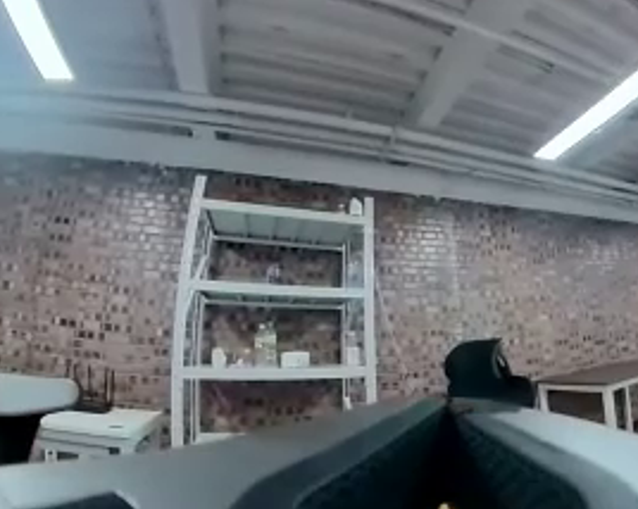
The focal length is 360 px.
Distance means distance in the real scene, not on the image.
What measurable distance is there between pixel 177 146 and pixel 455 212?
222.8cm

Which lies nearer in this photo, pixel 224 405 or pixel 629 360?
pixel 224 405

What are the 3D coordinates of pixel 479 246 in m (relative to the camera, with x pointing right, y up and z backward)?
(1.308, 0.056, -2.775)

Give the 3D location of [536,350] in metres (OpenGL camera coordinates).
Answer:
(1.740, -0.856, -2.579)

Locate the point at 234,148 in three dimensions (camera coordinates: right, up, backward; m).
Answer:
(-0.650, 0.769, -2.730)

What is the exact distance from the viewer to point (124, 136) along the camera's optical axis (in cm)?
263.9

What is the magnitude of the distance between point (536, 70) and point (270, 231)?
83.39 inches

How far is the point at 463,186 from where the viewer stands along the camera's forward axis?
2.88 metres

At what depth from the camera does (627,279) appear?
290.0 centimetres

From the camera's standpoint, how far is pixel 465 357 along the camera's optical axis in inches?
45.81

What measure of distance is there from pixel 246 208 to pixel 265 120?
780 mm

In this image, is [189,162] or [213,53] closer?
[213,53]

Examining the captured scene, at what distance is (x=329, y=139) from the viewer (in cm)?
248.4

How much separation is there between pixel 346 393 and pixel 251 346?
2.185ft

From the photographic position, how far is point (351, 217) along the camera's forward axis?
79.32 inches

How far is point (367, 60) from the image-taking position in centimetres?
220.9

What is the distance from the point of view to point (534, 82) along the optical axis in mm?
2084

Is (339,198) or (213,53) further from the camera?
(339,198)

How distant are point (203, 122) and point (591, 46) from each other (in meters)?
2.63

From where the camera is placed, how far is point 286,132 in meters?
2.40

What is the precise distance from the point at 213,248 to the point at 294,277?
56.6 cm
